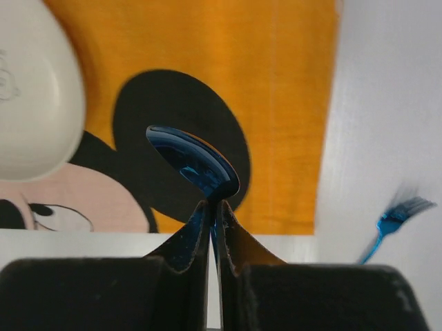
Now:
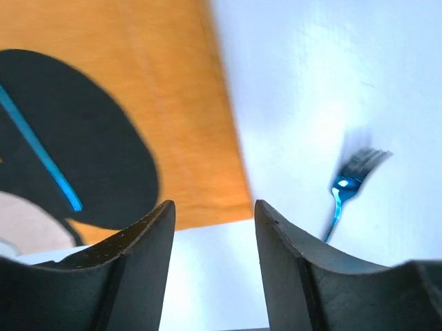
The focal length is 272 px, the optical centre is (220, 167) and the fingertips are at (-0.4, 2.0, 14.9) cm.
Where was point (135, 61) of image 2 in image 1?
[266, 100]
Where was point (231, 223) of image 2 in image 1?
[294, 235]
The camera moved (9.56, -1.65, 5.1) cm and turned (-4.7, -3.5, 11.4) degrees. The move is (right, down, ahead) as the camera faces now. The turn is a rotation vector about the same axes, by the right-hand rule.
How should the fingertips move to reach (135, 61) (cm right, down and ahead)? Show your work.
Same point in image 1: (266, 100)
Lens distortion: small
Without the rotation = (266, 100) rotated by (4.7, 3.5, -11.4) degrees = (268, 65)
Disparity in x = 268 - 135 = 133 px
Pixels from centre = 268 - 220 = 48 px
Depth = (focal length · move right - pixels from centre · move ahead) / disparity = (272 · 9.56 - 48 · 5.1) / 133 = (2600.32 - 244.8) / 133 = 2355.52 / 133 = 17.7 cm
Right of the camera = (x - centre x) · depth / focal length = (135 - 220) · 17.7 / 272 = -5.5 cm
Down from the camera = (y - centre y) · depth / focal length = (61 - 167) · 17.7 / 272 = -6.9 cm
From the fingertips = (right, down, depth) - fingertips = (-5.5, -6.9, 17.7) - (-0.4, 2.0, 14.9) = (-5.1, -8.9, 2.8) cm
Would closing now pinch that exact spot? no
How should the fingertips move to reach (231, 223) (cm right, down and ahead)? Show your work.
Same point in image 1: (294, 235)
Lens distortion: small
Without the rotation = (294, 235) rotated by (4.7, 3.5, -11.4) degrees = (321, 195)
Disparity in x = 321 - 231 = 90 px
Pixels from centre = 321 - 220 = 101 px
Depth = (focal length · move right - pixels from centre · move ahead) / disparity = (272 · 9.56 - 101 · 5.1) / 90 = (2600.32 - 515.1) / 90 = 2085.22 / 90 = 23.2 cm
Right of the camera = (x - centre x) · depth / focal length = (231 - 220) · 23.2 / 272 = 0.9 cm
Down from the camera = (y - centre y) · depth / focal length = (223 - 167) · 23.2 / 272 = 4.8 cm
From the fingertips = (right, down, depth) - fingertips = (0.9, 4.8, 23.2) - (-0.4, 2.0, 14.9) = (1.3, 2.8, 8.3) cm
Would closing now pinch that exact spot? no
